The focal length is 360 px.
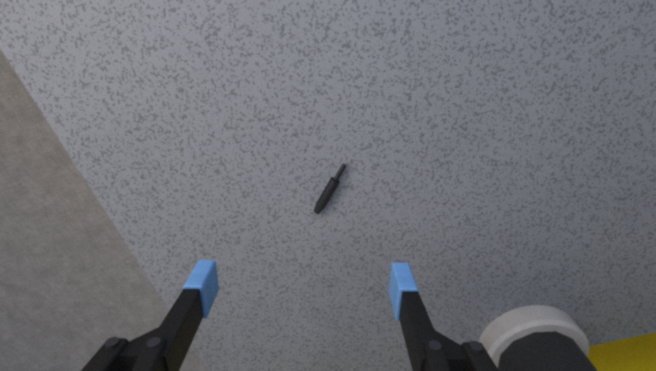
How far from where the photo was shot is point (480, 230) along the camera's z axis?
0.932 feet

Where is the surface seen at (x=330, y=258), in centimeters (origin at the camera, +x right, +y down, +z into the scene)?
(0.2, 6.1, 29.5)

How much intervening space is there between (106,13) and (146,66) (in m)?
0.037

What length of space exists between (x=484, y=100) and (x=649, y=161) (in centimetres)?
13.5

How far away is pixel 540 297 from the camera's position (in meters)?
0.311

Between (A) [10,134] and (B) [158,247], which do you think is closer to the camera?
(B) [158,247]

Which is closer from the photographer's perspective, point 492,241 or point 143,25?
point 143,25

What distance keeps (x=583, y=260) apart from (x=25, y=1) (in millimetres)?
443

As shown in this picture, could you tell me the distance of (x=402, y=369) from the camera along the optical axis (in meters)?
0.347

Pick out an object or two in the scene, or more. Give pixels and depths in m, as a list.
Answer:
- plug (329, 191): 0.262 m

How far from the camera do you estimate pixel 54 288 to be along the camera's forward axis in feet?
4.915

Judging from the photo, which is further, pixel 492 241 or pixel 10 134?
pixel 10 134

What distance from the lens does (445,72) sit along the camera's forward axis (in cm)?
23.6

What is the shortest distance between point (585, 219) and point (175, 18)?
33.1 centimetres

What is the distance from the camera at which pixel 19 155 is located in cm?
126.1

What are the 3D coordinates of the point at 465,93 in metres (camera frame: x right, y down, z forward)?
(0.093, -0.062, 0.241)

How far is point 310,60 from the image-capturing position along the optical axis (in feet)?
0.765

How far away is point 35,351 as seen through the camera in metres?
1.645
